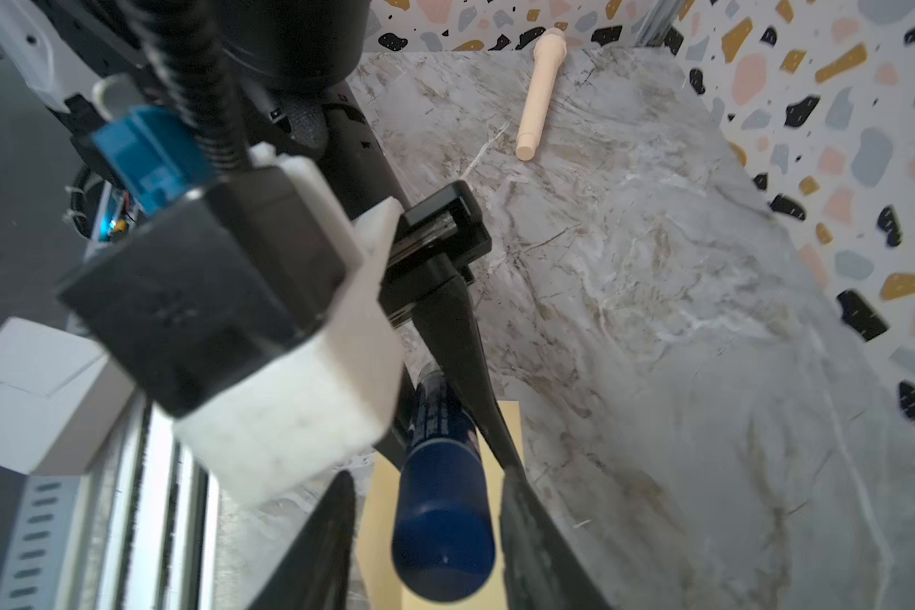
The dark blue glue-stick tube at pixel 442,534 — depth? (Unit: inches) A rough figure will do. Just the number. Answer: 4
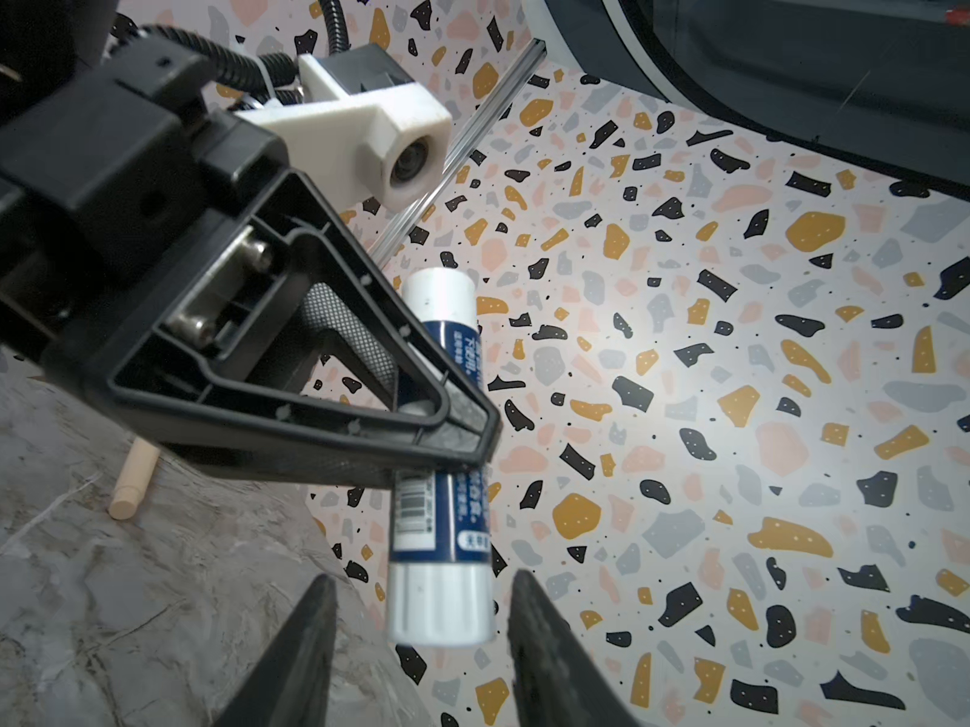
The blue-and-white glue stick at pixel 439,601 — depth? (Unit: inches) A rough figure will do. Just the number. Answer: 3
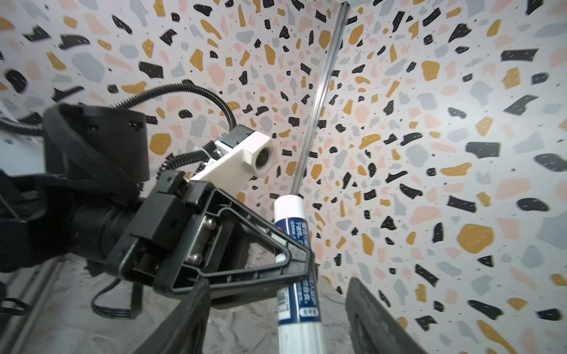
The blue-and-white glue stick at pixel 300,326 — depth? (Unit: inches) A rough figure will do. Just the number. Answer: 4
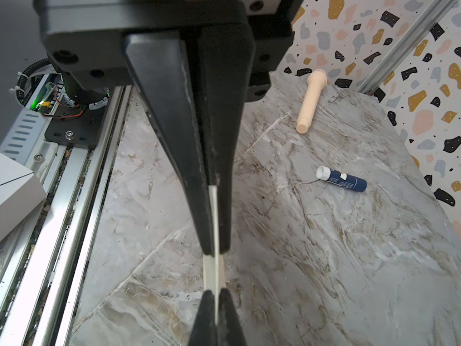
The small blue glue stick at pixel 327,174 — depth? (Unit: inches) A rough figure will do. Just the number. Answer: 18
